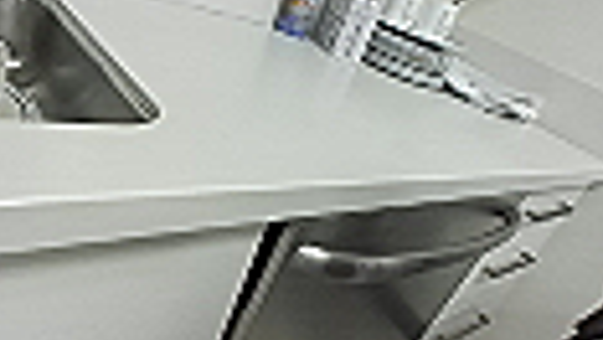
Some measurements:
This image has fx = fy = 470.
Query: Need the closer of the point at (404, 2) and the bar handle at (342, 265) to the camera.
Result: bar handle at (342, 265)
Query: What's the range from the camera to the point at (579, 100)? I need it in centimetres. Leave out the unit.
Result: 126.7
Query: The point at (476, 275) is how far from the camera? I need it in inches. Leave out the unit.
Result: 41.5
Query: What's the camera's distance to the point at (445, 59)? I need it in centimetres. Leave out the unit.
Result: 115.1
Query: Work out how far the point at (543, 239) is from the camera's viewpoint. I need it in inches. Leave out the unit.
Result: 50.6
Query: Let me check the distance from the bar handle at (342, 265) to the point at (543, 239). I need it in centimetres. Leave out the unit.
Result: 100.7
